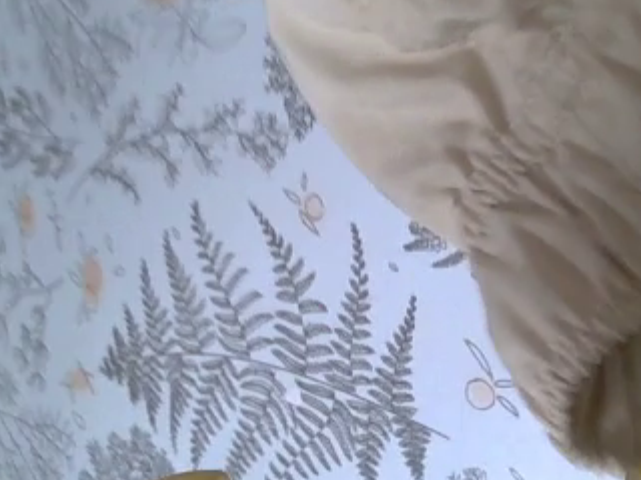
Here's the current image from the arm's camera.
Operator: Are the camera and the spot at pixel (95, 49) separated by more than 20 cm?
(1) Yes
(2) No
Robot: (1)
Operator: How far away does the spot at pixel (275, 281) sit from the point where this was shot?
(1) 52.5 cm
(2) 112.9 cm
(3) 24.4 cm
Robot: (3)
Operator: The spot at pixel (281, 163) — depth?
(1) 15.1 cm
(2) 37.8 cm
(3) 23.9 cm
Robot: (3)
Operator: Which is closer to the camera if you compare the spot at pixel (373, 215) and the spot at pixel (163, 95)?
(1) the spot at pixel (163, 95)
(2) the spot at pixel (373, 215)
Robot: (2)
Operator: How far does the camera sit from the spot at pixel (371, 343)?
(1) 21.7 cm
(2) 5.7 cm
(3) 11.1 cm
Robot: (1)
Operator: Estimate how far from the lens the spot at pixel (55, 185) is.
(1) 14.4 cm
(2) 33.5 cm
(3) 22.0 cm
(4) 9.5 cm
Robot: (2)
